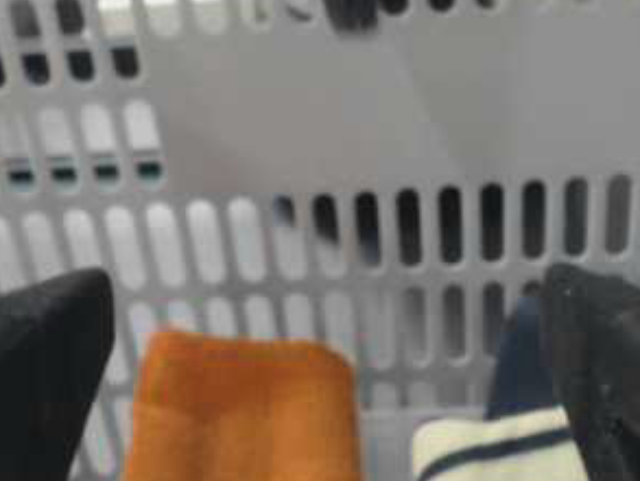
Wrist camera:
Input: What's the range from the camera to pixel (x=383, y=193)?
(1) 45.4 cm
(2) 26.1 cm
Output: (1)
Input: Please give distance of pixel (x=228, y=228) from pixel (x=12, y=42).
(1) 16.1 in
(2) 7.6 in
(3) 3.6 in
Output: (3)
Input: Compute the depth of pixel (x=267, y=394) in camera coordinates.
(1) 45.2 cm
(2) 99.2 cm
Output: (1)
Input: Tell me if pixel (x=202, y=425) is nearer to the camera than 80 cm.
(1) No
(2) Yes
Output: (2)
